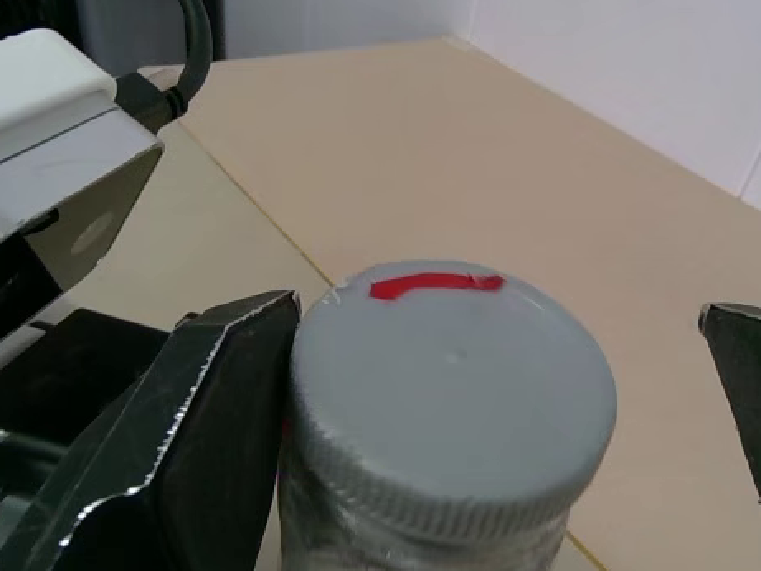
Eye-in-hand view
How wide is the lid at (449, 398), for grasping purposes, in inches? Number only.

1.6

